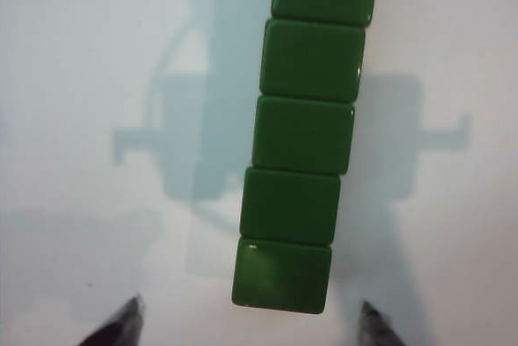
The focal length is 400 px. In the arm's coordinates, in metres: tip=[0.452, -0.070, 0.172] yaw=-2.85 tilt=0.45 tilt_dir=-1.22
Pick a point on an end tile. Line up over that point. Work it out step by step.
End tile: at (282, 275)
Spot straight below the gripper: (271, 228)
Offset right in the image: about 0.006 m
Offset up in the image: about -0.023 m
Image right, in the arm's axes = (cos(yaw), sin(yaw)) = (cos(-2.85), sin(-2.85)) = (-0.958, -0.287)
Image up, in the arm's axes = (-sin(yaw), cos(yaw)) = (0.287, -0.958)
Move = offset right * image right + offset up * image up = 0.006 * (-0.958, -0.287) + (-0.023) * (0.287, -0.958) = (-0.012, 0.020) m
New position = tip + move = (0.452, -0.070) + (-0.012, 0.020) = (0.440, -0.050) m
Distance to move = sqrt((-0.012)^2 + 0.020^2) = 0.023 m
Lined up to begin with (within 0.02 m)? 0.023 >= 0.02, so no
